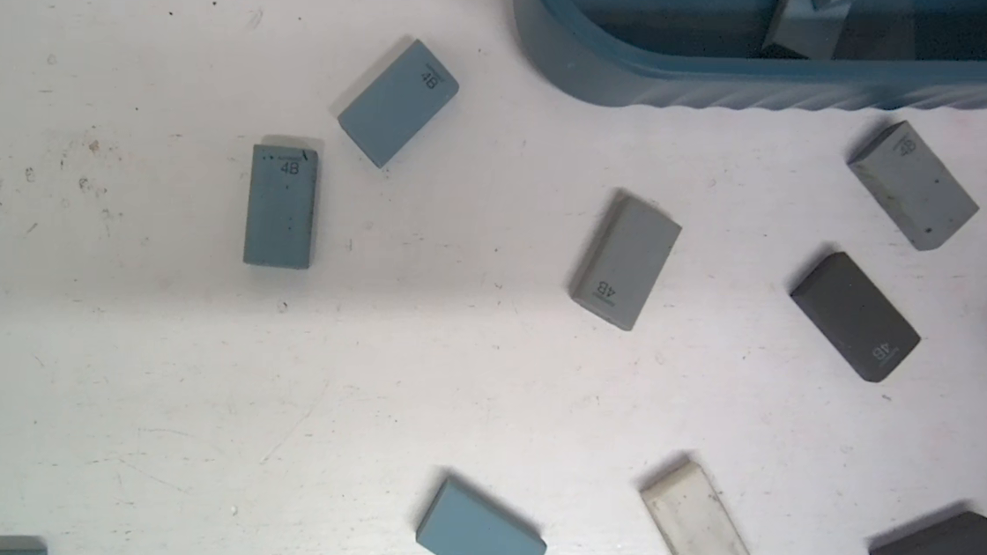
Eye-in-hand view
(1) Numbering the items starting from the image's left edge, which gets number 1, the blue eraser at (382, 119) or the gray eraser at (900, 170)?
Solution: The blue eraser
(2) To put a marker next to the gray eraser at (900, 170) on the side farthest from the blue-grey eraser at (471, 534), should it go on the right or left of the gray eraser at (900, 170) in the photo?
Solution: Right
